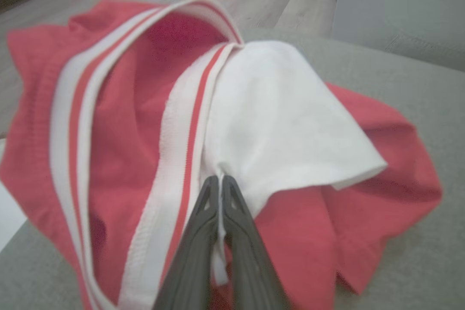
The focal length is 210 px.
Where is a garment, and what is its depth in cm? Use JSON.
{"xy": [162, 104], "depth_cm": 10.7}
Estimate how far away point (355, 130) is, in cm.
8.9
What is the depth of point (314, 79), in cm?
10.0
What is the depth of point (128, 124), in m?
0.092
